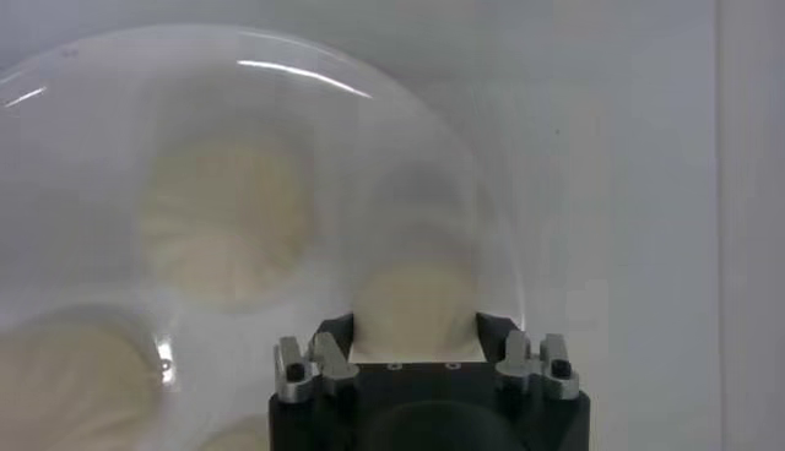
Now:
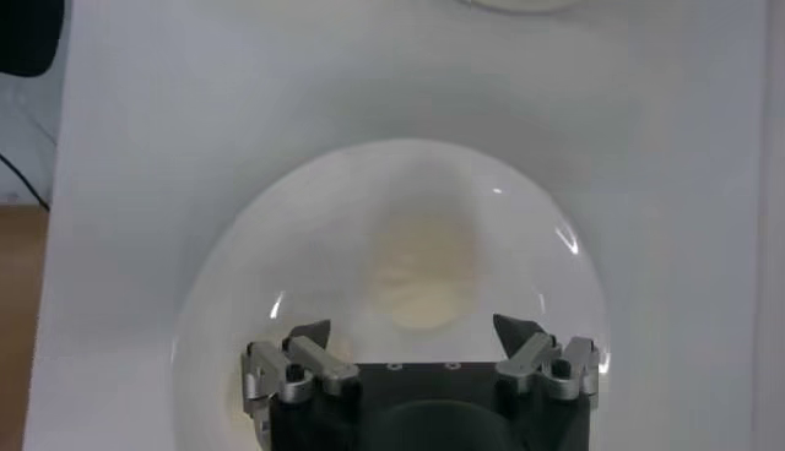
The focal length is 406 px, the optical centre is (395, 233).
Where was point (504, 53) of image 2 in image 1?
out of view
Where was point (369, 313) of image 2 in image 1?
[170, 281]
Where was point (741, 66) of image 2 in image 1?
out of view
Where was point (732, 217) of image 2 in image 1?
[684, 98]
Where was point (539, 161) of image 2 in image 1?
[404, 43]
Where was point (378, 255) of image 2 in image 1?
[168, 199]
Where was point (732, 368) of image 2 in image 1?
[695, 288]
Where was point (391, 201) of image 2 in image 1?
[170, 118]
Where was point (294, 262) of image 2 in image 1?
[30, 224]
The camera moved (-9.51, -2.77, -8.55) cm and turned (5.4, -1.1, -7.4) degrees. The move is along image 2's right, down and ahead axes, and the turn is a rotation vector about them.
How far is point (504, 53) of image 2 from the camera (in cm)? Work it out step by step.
Same point in image 1: out of view, so can't triangulate
Depth ~ 32.7 cm
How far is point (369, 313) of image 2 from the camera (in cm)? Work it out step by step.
Same point in image 1: (170, 281)
Lens distortion: small
Corrected for the turn = (170, 281) rotated by (-5.4, 1.1, 7.4) degrees = (171, 290)
Shift in x = 171 - 369 = -198 px
Pixels from centre = 171 - 395 = -224 px
Depth = (focal length * move right - pixels from centre * move ahead) / shift = (406 * (-9.51) - (-224) * (-8.55)) / (-198) = (-3861.06 - 1915.2) / (-198) = -5776.26 / (-198) = 29.2 cm
